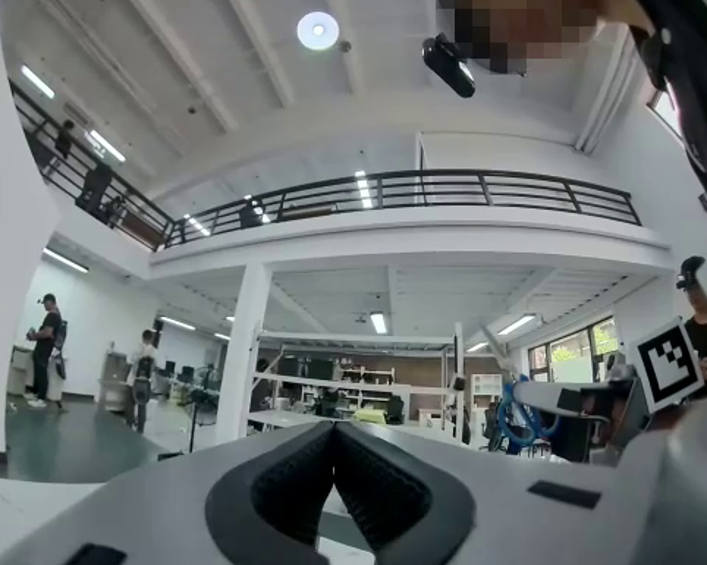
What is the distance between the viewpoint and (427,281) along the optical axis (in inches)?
124.59

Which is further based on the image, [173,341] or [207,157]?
[173,341]

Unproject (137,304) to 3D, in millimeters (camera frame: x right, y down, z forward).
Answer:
(-4608, 340, 3478)

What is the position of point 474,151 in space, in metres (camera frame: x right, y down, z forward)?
(1.863, -2.025, 3.031)

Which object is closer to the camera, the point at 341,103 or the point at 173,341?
the point at 341,103

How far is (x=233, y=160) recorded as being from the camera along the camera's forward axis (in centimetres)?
387.0

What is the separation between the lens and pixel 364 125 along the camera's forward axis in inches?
136.72

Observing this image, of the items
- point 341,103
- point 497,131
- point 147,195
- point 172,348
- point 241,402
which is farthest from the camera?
point 172,348

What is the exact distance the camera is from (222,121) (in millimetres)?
4033

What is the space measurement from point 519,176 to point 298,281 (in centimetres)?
346.4

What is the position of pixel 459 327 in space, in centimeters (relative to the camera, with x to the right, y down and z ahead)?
(92.5, 37.5, 181.4)

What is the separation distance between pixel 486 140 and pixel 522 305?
2.782m

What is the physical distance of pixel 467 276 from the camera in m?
2.953

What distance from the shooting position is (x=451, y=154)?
308.2cm

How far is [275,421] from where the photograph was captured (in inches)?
67.42

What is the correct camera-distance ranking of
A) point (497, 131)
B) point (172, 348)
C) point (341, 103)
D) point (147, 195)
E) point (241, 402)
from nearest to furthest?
point (241, 402) < point (497, 131) < point (341, 103) < point (147, 195) < point (172, 348)

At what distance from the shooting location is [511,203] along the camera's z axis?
7.940 ft

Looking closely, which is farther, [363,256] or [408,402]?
[408,402]

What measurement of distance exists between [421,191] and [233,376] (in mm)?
3166

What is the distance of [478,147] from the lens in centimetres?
305.2

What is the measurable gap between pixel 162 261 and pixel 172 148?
3904 mm

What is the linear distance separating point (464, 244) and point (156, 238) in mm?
4835

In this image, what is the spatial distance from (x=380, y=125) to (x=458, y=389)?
3907mm
